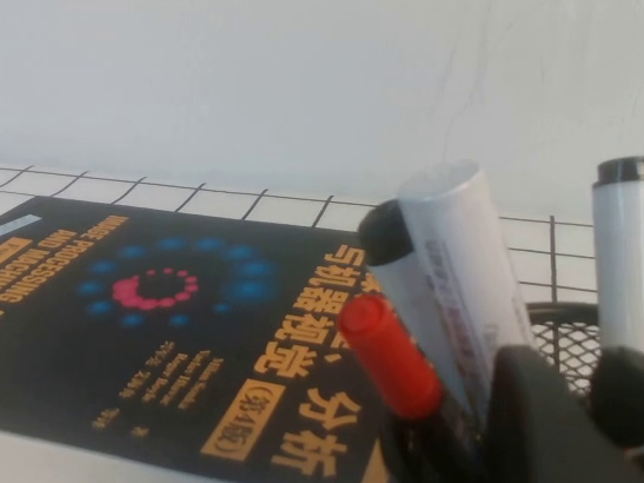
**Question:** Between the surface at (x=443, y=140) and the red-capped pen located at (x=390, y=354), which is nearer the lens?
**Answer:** The red-capped pen located at (x=390, y=354), by the look of it.

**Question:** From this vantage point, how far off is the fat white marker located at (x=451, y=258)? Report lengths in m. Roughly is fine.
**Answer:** Roughly 0.12 metres from the viewpoint.

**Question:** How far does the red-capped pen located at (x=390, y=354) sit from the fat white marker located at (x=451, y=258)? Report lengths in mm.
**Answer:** Straight line: 19 millimetres.

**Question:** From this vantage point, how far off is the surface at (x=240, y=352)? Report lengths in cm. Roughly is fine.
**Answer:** Close to 27 centimetres.

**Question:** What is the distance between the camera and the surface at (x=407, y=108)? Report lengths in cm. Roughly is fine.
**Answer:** Around 46 centimetres.

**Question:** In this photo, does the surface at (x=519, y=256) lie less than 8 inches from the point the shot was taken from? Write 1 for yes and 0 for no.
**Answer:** 0

